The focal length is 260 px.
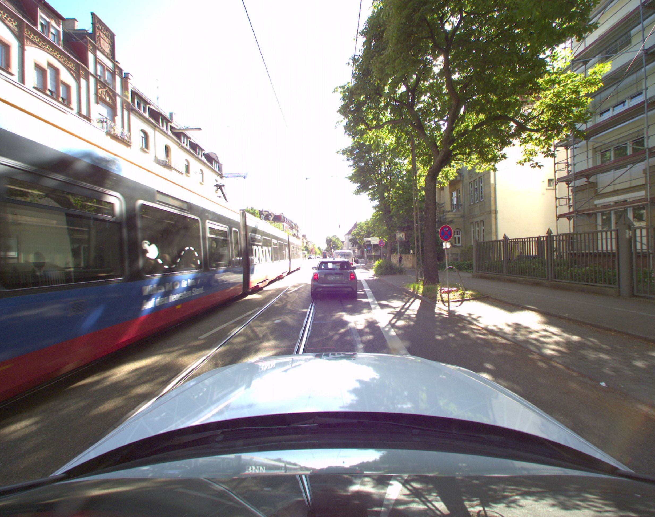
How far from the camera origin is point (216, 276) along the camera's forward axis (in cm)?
684

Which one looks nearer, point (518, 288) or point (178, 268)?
point (178, 268)

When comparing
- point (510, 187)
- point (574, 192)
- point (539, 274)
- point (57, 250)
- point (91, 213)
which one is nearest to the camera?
point (57, 250)

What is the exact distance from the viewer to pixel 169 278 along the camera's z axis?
4.87m

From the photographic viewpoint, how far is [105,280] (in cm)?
350

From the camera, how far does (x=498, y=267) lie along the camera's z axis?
44.0 feet

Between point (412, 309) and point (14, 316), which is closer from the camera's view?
point (14, 316)

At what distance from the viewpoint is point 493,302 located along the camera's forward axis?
26.0 ft

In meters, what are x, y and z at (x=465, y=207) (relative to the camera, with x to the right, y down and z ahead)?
(14.29, -5.24, 26.36)

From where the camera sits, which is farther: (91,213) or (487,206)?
(487,206)

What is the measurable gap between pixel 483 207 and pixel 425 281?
16848mm

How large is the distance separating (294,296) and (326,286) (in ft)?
5.52

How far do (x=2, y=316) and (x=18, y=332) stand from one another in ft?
0.66

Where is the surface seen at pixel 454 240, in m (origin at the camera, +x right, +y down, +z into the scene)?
(13.17, -1.83, 26.53)

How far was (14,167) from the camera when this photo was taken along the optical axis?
253 centimetres

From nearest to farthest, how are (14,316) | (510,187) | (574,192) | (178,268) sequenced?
(14,316), (178,268), (574,192), (510,187)

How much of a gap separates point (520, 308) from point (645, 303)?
2744 millimetres

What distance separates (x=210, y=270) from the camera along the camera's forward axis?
21.4 ft

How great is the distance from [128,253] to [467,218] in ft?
90.5

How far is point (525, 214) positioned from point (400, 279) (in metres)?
14.9

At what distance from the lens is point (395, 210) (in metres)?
18.2

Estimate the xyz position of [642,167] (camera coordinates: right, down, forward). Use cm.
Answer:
(1447, -412, 1152)

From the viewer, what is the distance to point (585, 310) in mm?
6041
